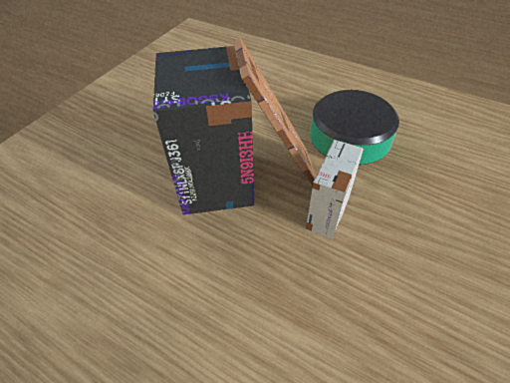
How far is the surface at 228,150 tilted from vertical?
0°.

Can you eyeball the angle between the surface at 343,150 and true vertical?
90°.

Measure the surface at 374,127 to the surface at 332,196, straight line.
115 mm.

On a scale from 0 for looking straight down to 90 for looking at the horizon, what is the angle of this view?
40°.

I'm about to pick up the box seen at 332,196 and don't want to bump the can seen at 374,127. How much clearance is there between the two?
36 mm.

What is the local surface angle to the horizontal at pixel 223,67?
0°.

